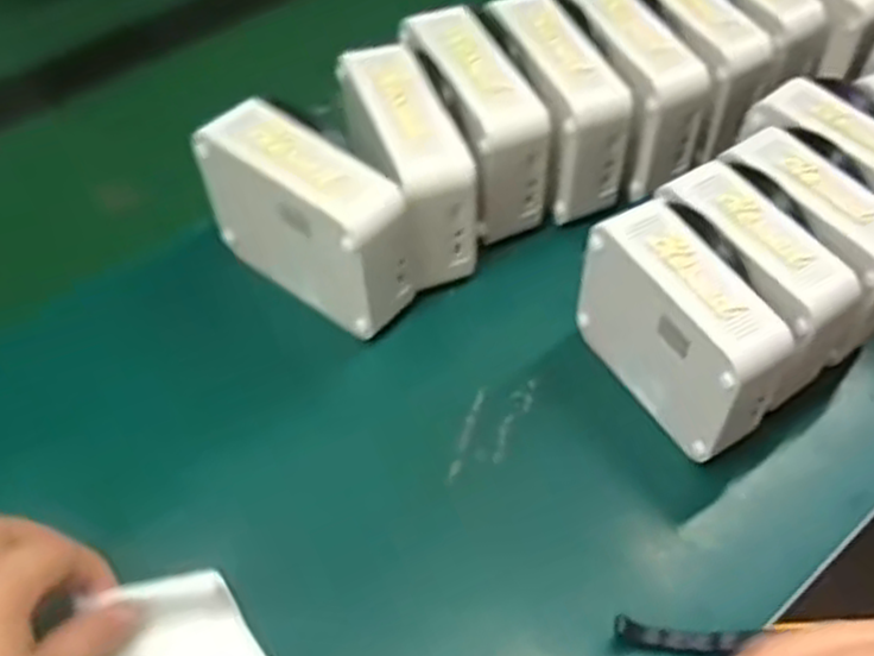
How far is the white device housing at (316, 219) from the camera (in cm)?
53.7
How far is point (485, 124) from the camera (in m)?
0.562
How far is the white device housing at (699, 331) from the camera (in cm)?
51.7
